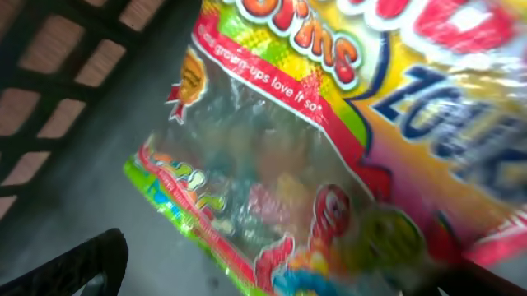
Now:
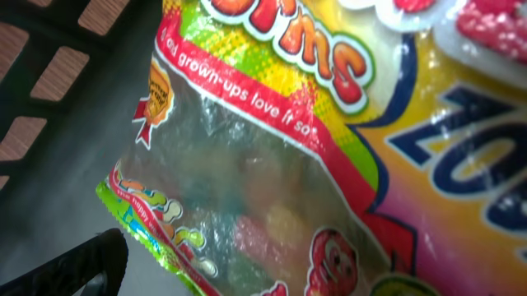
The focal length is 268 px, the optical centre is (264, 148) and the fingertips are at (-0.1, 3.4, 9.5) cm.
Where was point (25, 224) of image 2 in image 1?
[58, 197]
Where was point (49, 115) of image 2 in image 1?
[88, 99]
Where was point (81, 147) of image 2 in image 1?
[111, 130]
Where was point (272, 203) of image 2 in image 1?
[282, 169]
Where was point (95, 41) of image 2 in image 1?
[131, 37]
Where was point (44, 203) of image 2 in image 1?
[76, 180]
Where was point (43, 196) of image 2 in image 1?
[76, 174]
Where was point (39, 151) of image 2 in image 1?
[76, 132]
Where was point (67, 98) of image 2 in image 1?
[103, 84]
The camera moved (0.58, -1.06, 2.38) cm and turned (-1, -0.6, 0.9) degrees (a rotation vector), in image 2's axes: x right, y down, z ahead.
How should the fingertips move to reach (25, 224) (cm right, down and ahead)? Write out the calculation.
Same point in image 1: (58, 197)
Lens distortion: small
Corrected for the turn = (58, 197) rotated by (1, 0.6, -0.9) degrees = (64, 195)
Shift in x = 64 - 25 = 39 px
Pixels from centre = 64 - 264 = -200 px
Depth = (focal length * move right - pixels from centre * move ahead) / shift = (268 * 0.58 - (-200) * 2.38) / 39 = (155.44 - (-476)) / 39 = 631.44 / 39 = 16.2 cm
Right of the camera: about -14.7 cm
Down from the camera: about 4.7 cm
From the fingertips = (right, down, depth) - fingertips = (-14.7, 4.7, 16.2) - (-0.1, 3.4, 9.5) = (-14.6, 1.3, 6.7) cm
Between the fingers? no
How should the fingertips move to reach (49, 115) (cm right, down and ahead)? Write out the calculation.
Same point in image 1: (88, 99)
Lens distortion: small
Corrected for the turn = (88, 99) rotated by (1, 0.6, -0.9) degrees = (91, 97)
Shift in x = 91 - 49 = 42 px
Pixels from centre = 91 - 264 = -173 px
Depth = (focal length * move right - pixels from centre * move ahead) / shift = (268 * 0.58 - (-173) * 2.38) / 42 = (155.44 - (-411.74)) / 42 = 567.18 / 42 = 13.5 cm
Right of the camera: about -11.0 cm
Down from the camera: about -1.7 cm
From the fingertips = (right, down, depth) - fingertips = (-11.0, -1.7, 13.5) - (-0.1, 3.4, 9.5) = (-10.9, -5.1, 4.0) cm
Between the fingers? no
